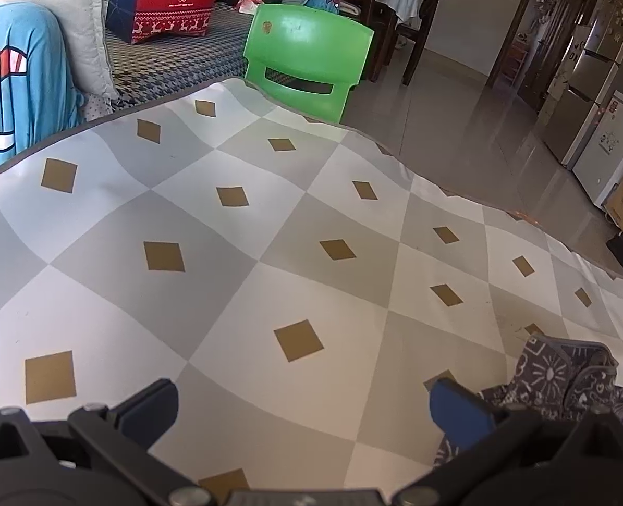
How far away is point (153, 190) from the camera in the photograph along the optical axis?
48.0 cm

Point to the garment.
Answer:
[572,387]

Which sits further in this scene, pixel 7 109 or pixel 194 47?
pixel 194 47

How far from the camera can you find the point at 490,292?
602 millimetres

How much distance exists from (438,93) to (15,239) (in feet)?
9.70

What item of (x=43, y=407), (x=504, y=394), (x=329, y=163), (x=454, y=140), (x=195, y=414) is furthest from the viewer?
(x=454, y=140)

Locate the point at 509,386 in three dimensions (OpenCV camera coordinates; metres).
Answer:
(0.232, 0.150, 0.391)

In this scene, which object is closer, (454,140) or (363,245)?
(363,245)

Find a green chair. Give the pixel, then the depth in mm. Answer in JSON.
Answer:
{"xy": [306, 59], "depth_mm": 832}

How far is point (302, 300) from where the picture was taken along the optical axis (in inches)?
18.03

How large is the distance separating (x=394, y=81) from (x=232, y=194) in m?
2.36

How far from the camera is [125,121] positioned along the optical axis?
0.51 m

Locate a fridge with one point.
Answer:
(619,69)

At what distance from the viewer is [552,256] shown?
29.22 inches

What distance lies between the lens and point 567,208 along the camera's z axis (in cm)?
184.5

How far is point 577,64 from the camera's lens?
234.2 centimetres

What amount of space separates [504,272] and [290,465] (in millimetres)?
539

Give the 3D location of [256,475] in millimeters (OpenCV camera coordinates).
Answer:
(-46, 184, 284)

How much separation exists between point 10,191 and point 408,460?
497 millimetres

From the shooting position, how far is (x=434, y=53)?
383.9 cm
